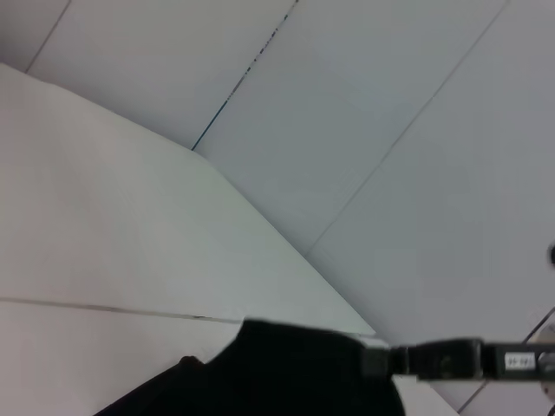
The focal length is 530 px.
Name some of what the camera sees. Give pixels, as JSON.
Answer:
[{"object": "shirt", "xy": [286, 373]}]

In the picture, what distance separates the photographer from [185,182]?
0.879 m

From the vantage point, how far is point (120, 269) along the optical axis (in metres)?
0.489

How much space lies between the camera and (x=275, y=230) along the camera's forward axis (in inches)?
39.69

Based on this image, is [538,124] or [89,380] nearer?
[89,380]

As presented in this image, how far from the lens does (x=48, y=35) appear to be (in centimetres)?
86.0

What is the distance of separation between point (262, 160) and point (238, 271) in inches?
17.33

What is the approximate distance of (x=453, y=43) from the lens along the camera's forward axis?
92.9cm

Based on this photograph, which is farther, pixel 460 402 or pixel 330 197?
pixel 330 197

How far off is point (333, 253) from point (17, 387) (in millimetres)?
728

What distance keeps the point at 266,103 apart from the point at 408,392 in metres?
0.635

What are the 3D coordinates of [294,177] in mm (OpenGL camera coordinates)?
(46, 67, -1048)

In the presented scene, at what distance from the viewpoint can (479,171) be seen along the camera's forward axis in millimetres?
875

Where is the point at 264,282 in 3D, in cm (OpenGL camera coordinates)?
(-1.0, -9.7, -72.1)

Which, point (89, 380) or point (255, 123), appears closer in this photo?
point (89, 380)

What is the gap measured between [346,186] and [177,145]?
359mm

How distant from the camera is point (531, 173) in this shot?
0.836 metres

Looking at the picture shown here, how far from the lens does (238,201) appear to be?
3.331 ft
